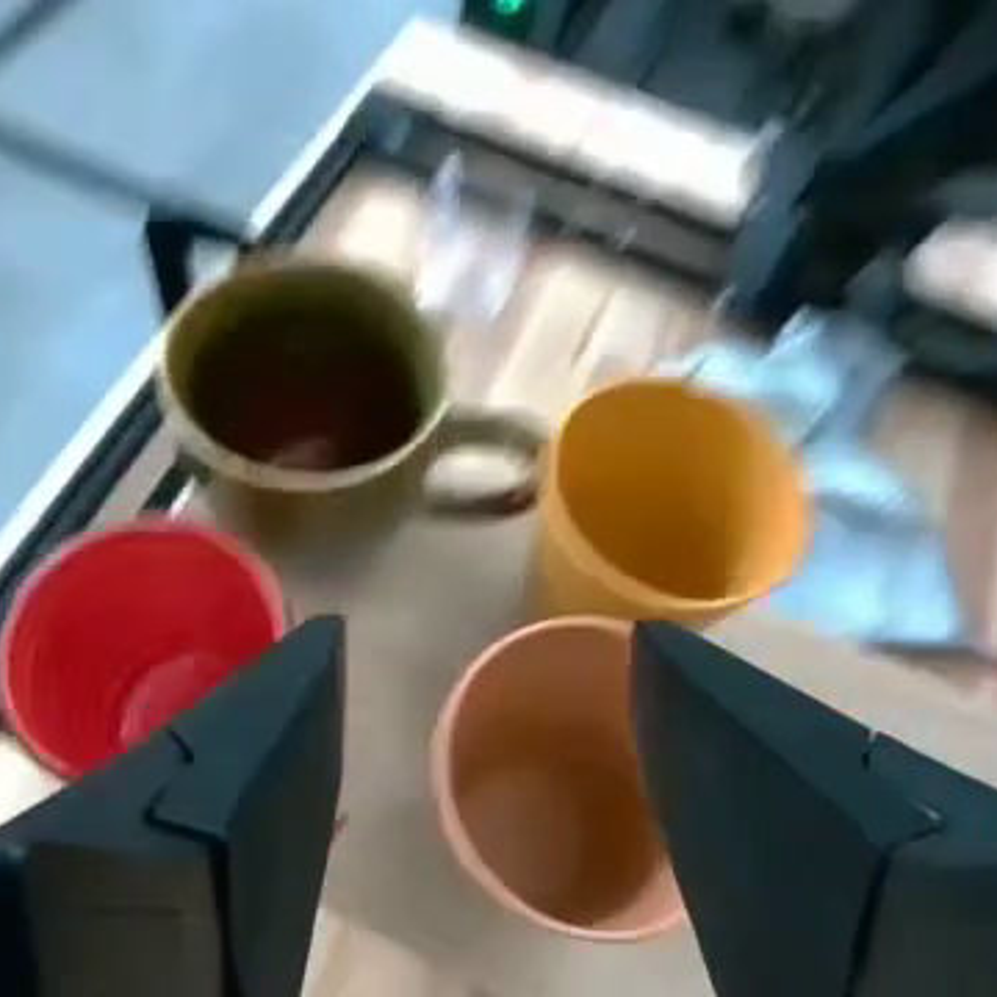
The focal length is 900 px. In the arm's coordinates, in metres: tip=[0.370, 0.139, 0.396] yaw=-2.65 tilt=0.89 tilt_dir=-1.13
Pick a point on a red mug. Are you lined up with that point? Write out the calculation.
Red mug: at (148, 610)
Where the gripper would land if it went straight down: (410, 916)
Error right in the image: about -0.094 m
Error up in the image: about 0.085 m
Image right, in the arm's axes = (cos(yaw), sin(yaw)) = (cos(-2.65), sin(-2.65)) = (-0.882, -0.472)
Image up, in the arm's axes = (-sin(yaw), cos(yaw)) = (0.472, -0.882)
Move = error right * image right + error up * image up = -0.094 * (-0.882, -0.472) + 0.085 * (0.472, -0.882) = (0.123, -0.031) m
New position = tip + move = (0.370, 0.139) + (0.123, -0.031) = (0.493, 0.108) m
Length of the move = sqrt(0.123^2 + (-0.031)^2) = 0.127 m
Lined up (within 0.02 m)? 0.127 >= 0.02, so no
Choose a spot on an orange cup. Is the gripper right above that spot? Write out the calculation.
Orange cup: at (677, 513)
Where the gripper would land if it went straight down: (410, 916)
Error right in the image: about 0.092 m
Error up in the image: about 0.125 m
Image right, in the arm's axes = (cos(yaw), sin(yaw)) = (cos(-2.65), sin(-2.65)) = (-0.882, -0.472)
Image up, in the arm's axes = (-sin(yaw), cos(yaw)) = (0.472, -0.882)
Move = error right * image right + error up * image up = 0.092 * (-0.882, -0.472) + 0.125 * (0.472, -0.882) = (-0.022, -0.154) m
New position = tip + move = (0.370, 0.139) + (-0.022, -0.154) = (0.348, -0.015) m
Length of the move = sqrt((-0.022)^2 + (-0.154)^2) = 0.156 m
Lined up (within 0.02 m)? 0.156 >= 0.02, so no
